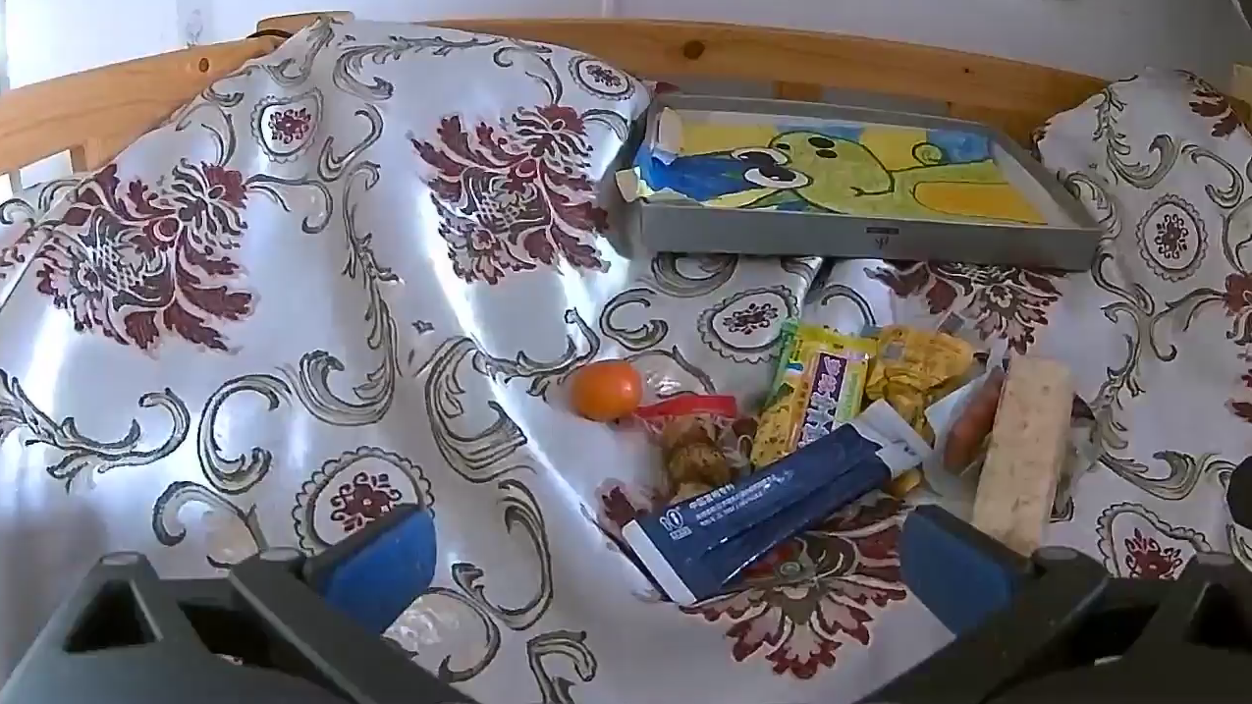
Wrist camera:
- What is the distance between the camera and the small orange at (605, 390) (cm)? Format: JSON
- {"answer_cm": 38.9}
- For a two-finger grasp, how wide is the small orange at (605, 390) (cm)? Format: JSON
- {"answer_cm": 4.0}
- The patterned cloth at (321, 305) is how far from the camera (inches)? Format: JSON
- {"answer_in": 15.5}
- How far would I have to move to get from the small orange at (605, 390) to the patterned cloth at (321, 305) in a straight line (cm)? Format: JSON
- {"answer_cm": 17.7}
